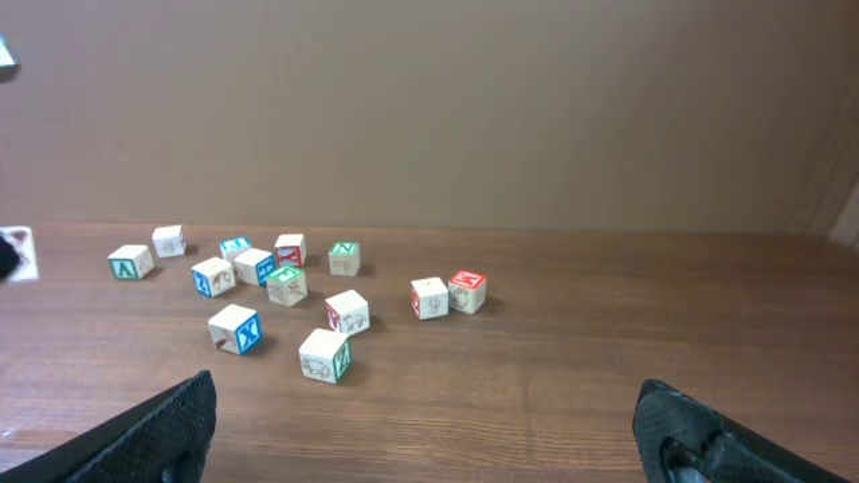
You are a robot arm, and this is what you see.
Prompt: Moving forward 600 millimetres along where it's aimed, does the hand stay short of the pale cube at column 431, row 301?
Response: Nope.

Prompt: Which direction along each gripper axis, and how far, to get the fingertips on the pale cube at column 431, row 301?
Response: Right by 4 millimetres, down by 159 millimetres, forward by 290 millimetres.

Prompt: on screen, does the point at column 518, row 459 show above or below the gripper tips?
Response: Below.

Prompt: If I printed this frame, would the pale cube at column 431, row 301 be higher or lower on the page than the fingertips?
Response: Higher.

